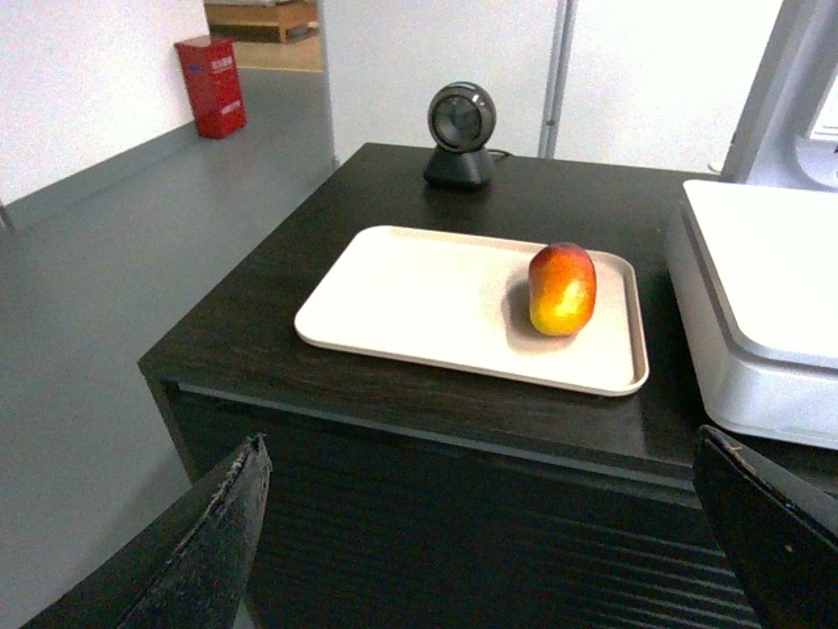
The round black scanner vs the dark red mango: which one is larger in actual size? the round black scanner
Find the dark red mango in the image. Is the beige tray at (419,295) to the right or left of it? left
The round black scanner remains still. In the picture, must the beige tray at (419,295) travel down or up to get to it? up
quick depth q: does the round black scanner need to go farther from the cam or closer to the cam to get to the dark red mango? closer
To reach the round black scanner in this image, which way should the dark red mango go vertically? up
